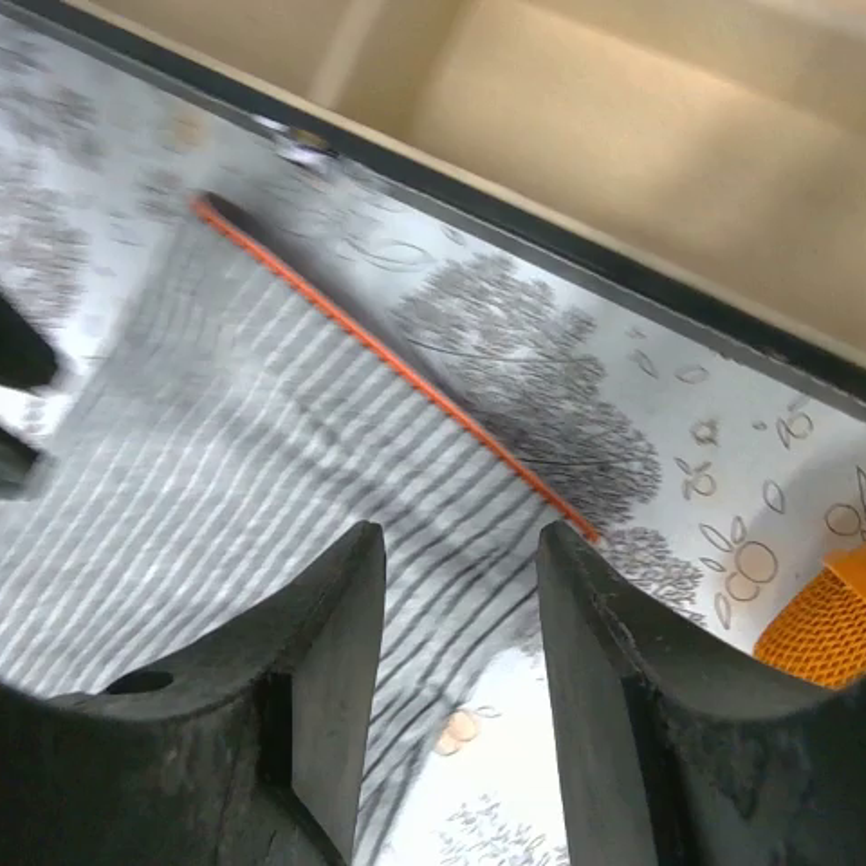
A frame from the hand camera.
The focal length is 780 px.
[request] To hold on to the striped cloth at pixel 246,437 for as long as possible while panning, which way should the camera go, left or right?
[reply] Left.
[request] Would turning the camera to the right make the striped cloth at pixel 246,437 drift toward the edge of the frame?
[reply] Yes.
